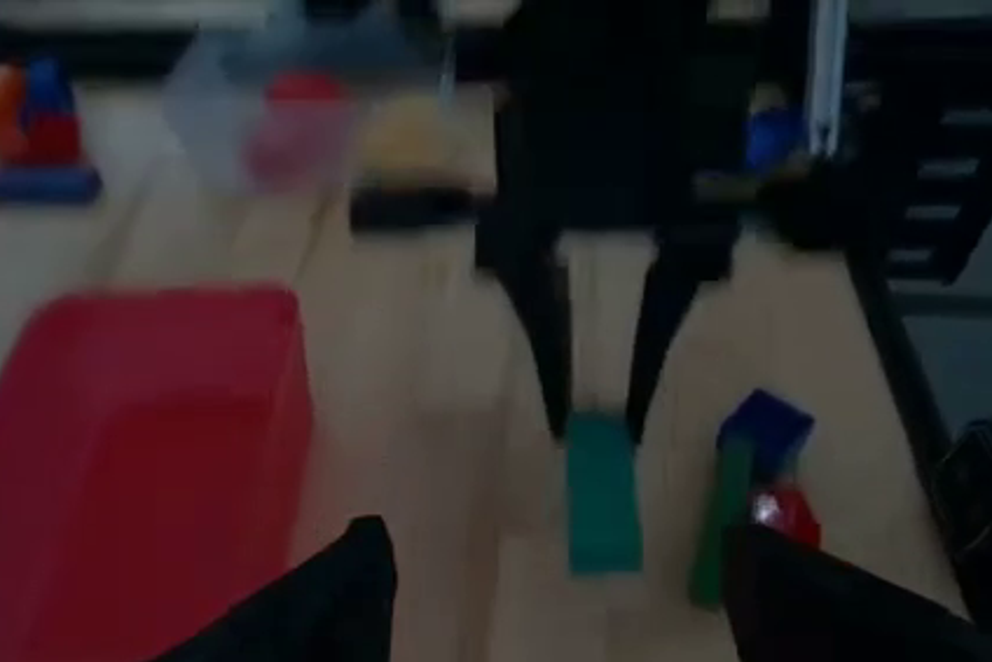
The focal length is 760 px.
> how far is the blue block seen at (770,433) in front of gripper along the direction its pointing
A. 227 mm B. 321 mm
A
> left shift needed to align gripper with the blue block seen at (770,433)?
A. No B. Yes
A
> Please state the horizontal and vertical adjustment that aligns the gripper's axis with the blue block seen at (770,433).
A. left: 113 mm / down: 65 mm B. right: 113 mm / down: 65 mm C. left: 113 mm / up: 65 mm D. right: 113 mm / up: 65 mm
B
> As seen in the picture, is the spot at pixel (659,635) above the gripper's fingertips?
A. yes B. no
B
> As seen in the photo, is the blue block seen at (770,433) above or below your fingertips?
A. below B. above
B
